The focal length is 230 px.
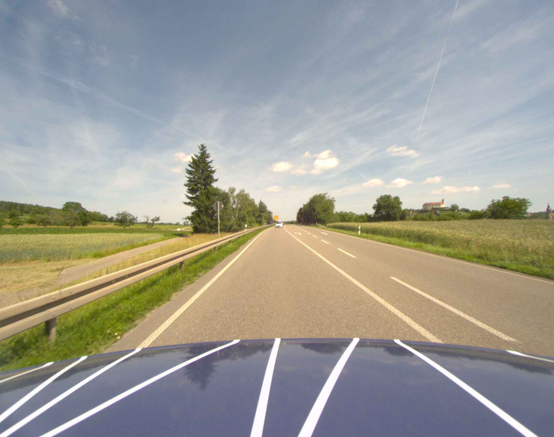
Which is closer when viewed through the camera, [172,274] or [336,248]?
[172,274]

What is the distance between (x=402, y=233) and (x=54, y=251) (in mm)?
30608

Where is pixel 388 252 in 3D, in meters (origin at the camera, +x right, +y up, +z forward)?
(5.76, -1.74, 11.91)

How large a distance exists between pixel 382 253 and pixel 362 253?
0.92 metres

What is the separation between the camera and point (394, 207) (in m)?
65.8

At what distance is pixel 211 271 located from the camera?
25.2ft

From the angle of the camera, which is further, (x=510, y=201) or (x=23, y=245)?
(x=510, y=201)

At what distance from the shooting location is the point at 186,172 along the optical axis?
173ft

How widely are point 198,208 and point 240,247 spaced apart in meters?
36.9

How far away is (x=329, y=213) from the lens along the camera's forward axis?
235 feet

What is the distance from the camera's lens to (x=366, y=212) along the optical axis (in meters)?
71.9

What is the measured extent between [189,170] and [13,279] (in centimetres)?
4022

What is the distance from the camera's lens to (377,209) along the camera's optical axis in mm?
70768

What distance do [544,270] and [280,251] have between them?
9.72 m

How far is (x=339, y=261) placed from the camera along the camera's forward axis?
365 inches

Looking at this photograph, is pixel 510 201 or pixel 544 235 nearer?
pixel 544 235

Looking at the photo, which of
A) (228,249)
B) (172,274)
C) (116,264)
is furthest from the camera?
(116,264)

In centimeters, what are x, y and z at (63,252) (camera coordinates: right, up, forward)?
(-1958, -308, 2124)

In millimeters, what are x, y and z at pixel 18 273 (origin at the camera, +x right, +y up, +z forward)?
(-18497, -3969, 16574)

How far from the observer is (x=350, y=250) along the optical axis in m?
12.6

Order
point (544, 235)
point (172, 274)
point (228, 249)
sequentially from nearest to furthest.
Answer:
point (172, 274)
point (228, 249)
point (544, 235)

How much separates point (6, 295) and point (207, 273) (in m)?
12.5

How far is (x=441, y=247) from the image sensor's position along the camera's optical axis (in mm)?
13472
